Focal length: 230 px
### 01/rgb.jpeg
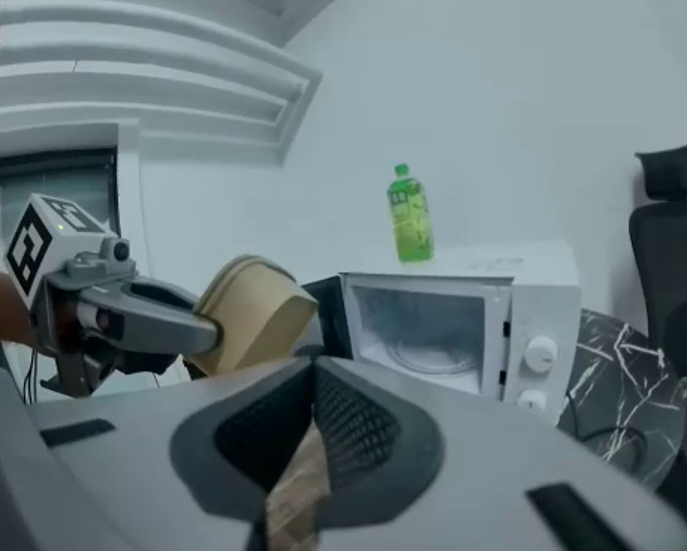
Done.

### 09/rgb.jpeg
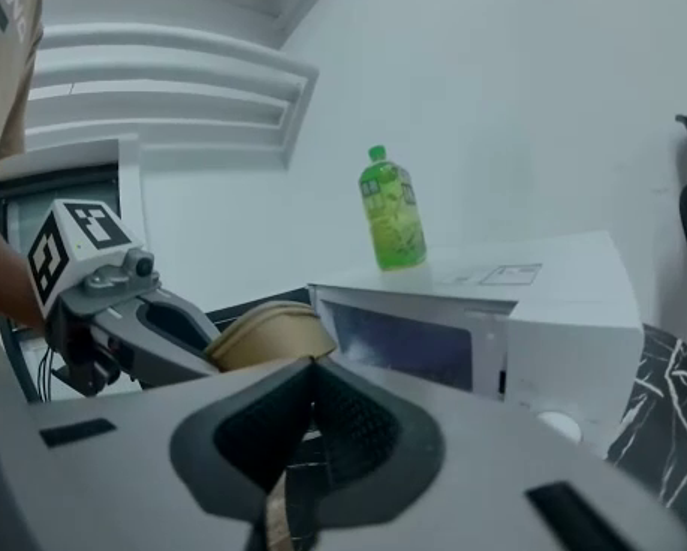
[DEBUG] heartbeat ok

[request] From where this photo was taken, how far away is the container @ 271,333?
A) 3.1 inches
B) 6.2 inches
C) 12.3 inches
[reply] B
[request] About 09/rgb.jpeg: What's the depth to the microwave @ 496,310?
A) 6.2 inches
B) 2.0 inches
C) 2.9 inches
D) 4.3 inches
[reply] A
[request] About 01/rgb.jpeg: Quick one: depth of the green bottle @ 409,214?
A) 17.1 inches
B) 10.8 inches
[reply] A
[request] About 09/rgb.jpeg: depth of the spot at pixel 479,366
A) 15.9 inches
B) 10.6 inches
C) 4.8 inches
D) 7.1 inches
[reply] D
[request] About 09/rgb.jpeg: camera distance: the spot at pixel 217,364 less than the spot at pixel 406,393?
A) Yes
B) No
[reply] B
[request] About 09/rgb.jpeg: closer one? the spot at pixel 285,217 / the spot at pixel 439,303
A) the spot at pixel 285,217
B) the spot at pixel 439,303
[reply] B
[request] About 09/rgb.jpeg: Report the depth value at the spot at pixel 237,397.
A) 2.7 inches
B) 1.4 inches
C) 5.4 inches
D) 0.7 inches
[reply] A
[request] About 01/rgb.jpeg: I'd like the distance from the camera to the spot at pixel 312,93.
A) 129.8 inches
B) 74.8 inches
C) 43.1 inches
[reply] C
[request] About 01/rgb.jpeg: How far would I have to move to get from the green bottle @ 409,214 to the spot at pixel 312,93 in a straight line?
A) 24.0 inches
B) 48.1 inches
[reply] B
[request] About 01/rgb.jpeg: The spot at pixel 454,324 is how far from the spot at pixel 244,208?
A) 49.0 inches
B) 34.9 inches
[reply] A
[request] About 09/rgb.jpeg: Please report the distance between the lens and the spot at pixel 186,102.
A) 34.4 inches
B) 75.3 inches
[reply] A
